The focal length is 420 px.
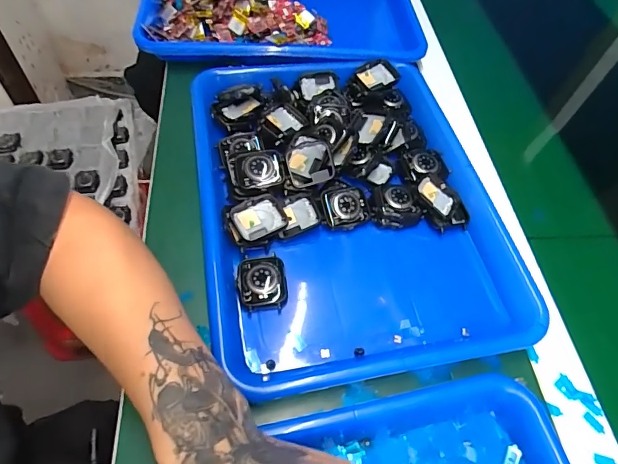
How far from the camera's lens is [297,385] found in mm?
274

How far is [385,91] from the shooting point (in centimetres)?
44.2

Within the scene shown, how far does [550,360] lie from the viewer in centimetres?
32.3

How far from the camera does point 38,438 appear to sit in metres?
0.431

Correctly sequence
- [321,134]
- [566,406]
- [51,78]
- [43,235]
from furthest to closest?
[51,78] > [321,134] > [566,406] > [43,235]

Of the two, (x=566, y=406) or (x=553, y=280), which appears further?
(x=553, y=280)

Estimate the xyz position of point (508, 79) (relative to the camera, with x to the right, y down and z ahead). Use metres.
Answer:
(0.396, -0.303, 0.830)

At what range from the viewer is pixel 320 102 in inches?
16.31

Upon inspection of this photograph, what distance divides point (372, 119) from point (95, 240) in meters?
0.268

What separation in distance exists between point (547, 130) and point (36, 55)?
1.346m

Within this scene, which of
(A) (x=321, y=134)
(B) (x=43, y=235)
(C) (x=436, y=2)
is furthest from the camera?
(C) (x=436, y=2)

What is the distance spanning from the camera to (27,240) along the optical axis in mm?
271

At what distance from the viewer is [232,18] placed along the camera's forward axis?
1.530ft

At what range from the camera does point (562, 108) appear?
2.794ft

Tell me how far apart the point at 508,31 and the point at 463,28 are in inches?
3.41

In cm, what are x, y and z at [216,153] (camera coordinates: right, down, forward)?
(-8.7, -7.4, 39.3)

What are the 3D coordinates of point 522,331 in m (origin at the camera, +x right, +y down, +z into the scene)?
(0.157, 0.073, 0.307)

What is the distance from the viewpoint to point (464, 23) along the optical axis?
71.6cm

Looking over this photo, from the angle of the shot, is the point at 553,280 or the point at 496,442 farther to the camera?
the point at 553,280

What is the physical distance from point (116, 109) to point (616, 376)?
50.01 inches

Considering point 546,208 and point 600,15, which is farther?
point 546,208

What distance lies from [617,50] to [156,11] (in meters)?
0.766

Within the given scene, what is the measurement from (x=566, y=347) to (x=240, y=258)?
0.893ft
